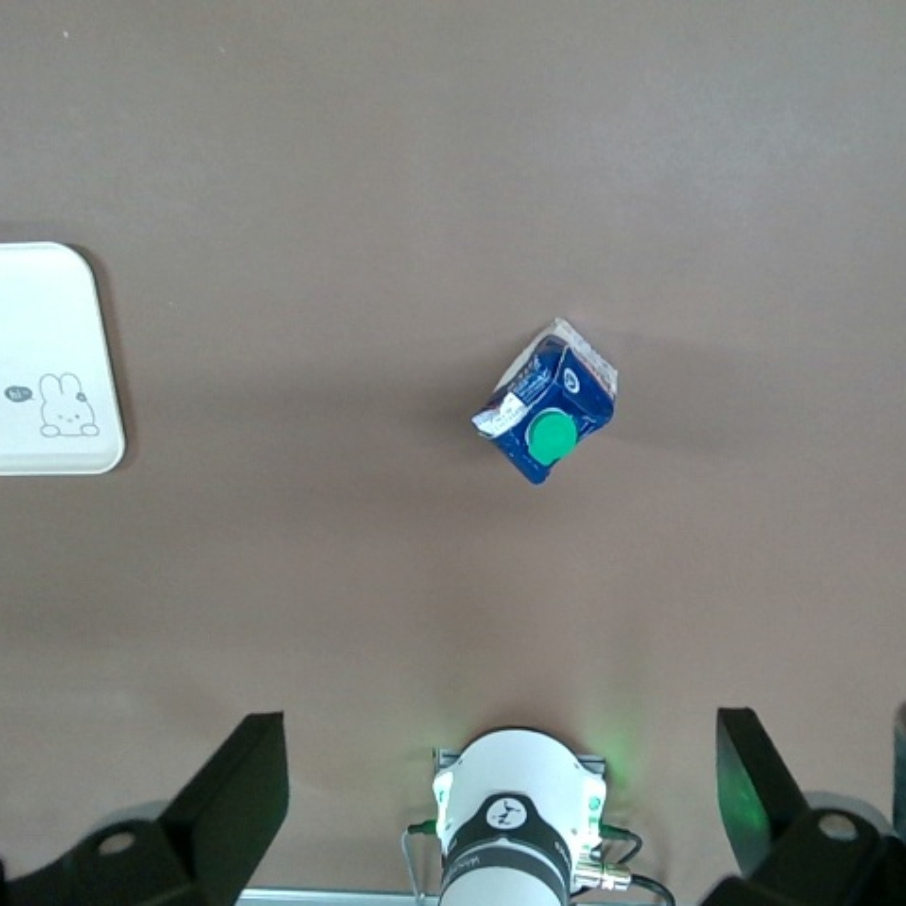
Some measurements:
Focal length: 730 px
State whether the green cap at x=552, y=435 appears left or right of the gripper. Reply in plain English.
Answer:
Aligning the TCP with the green cap at x=552, y=435 requires a shift to the right.
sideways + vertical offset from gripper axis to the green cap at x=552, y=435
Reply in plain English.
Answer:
To center the green cap at x=552, y=435 on the tool axis, the gripper moves 0.6 in right and 1.4 in up.
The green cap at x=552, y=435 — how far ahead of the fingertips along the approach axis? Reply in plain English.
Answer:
Counting only the direction the gripper points, the green cap at x=552, y=435 is ahead of the jaw tips by 13.1 in.
